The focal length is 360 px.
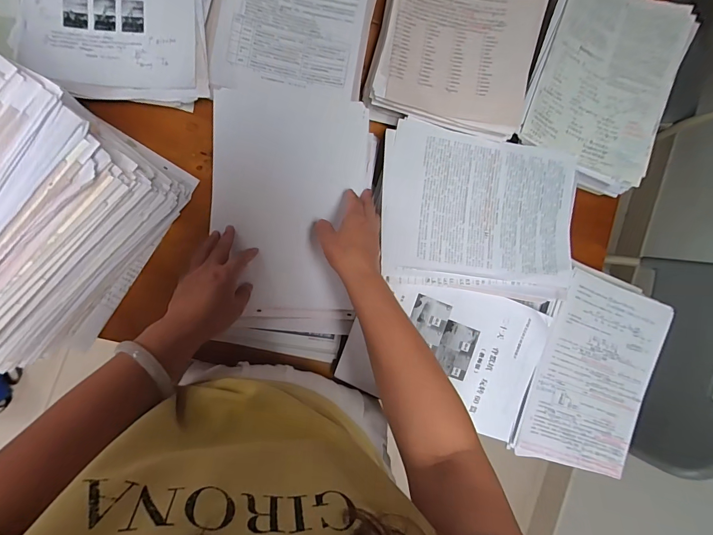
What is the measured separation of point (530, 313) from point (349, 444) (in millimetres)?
372

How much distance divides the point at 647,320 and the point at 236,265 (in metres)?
0.678

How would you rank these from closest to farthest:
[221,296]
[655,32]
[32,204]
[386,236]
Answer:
[32,204]
[221,296]
[386,236]
[655,32]

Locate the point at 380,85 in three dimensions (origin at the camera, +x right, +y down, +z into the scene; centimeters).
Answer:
(3.4, -25.2, 49.6)

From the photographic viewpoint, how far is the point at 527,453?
570 mm

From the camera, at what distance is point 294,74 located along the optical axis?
1.802 feet

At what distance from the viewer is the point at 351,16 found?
1.832 feet

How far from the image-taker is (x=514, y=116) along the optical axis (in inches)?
20.20

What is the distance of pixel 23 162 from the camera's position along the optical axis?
1.029 ft

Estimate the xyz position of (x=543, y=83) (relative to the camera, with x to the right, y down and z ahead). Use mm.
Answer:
(292, -287, 558)

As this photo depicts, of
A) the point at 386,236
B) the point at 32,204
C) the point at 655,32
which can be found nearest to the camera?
the point at 32,204

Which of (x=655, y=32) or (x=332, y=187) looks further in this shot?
(x=655, y=32)

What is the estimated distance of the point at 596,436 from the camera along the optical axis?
23.85 inches

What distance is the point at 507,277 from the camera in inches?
21.30

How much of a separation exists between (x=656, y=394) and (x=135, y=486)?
1.156 metres

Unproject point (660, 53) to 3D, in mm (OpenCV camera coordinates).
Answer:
(487, -343, 574)

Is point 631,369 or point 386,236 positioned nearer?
point 386,236

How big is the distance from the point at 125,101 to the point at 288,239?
0.295 m

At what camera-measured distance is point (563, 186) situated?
564mm

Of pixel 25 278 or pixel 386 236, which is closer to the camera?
pixel 25 278

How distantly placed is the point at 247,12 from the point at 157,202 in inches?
12.97

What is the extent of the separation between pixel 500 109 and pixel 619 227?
1360 millimetres

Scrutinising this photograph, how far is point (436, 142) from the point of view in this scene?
526 mm
